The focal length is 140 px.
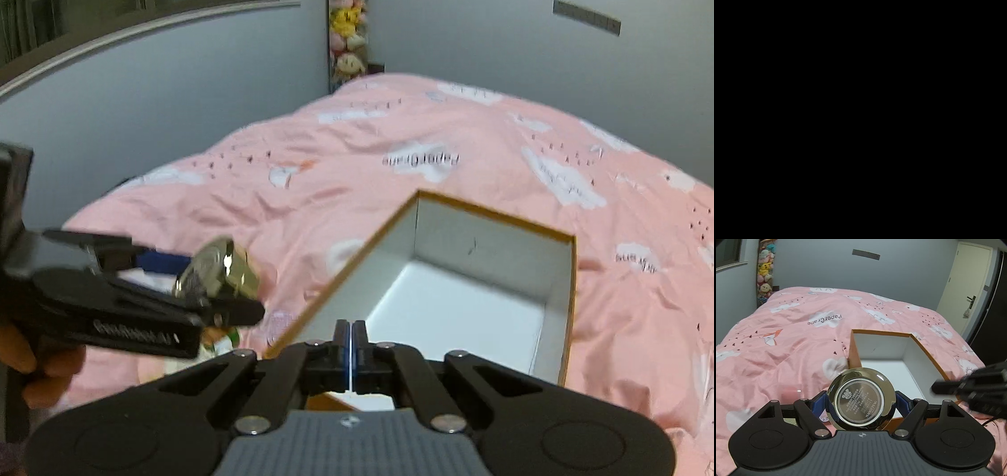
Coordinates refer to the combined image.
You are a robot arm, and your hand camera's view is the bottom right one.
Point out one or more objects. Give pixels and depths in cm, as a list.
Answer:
- pink sponge (791, 391): 27.5 cm
- open orange box (855, 350): 32.6 cm
- round gold cushion compact (860, 398): 12.4 cm
- pink quilt (788, 341): 43.1 cm

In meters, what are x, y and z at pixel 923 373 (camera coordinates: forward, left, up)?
(0.381, -0.186, -0.039)

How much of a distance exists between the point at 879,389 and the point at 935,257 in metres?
2.70

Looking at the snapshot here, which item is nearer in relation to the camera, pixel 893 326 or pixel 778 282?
pixel 893 326

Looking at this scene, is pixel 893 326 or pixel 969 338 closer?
pixel 893 326

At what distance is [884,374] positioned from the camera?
0.43 meters

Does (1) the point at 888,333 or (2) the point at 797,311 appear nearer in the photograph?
(1) the point at 888,333

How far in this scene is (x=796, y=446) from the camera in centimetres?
4.6

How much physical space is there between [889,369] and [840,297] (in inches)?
21.02

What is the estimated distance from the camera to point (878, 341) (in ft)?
1.43

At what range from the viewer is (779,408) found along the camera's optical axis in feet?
0.25

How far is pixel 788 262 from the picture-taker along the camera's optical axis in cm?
135.9

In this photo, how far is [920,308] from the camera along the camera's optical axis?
1152mm

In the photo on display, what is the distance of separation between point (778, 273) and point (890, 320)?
1.86 m

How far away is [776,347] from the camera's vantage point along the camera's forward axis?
0.39 metres

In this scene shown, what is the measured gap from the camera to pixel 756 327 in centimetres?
46.6

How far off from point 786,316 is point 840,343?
0.34 m

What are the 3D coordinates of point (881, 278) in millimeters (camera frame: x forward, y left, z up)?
(1850, -291, 1293)
